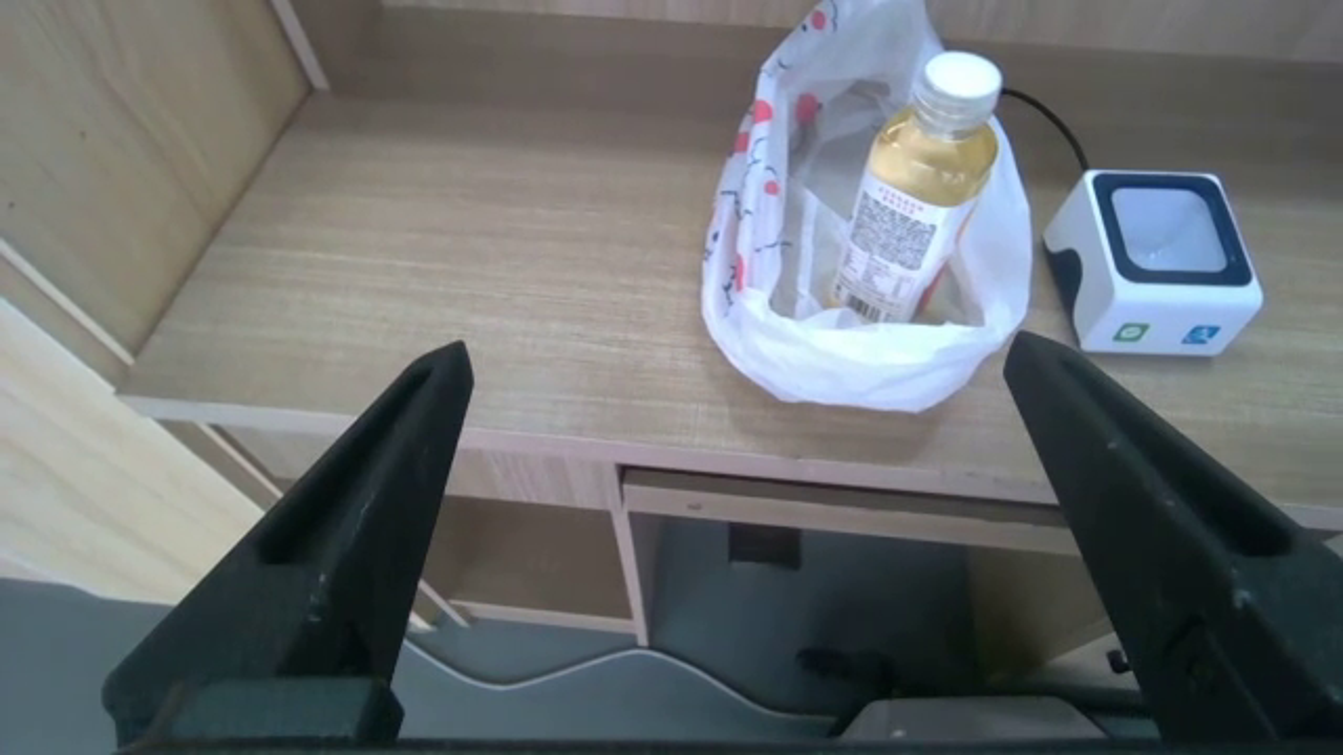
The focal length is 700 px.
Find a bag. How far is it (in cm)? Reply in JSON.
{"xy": [823, 357], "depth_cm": 36.1}
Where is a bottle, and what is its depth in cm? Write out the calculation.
Position in the image: (934, 147)
Edge pixels: (867, 162), (969, 210)
Apparent span = √((969 - 867)² + (210 - 162)²) = 113 px
Real span ≈ 5.9 cm
Depth = focal length · real span / apparent span = 700 · 5.9 / 113 = 36.5 cm
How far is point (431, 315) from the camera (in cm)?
45.9
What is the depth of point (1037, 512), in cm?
48.0
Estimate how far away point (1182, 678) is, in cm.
8.3
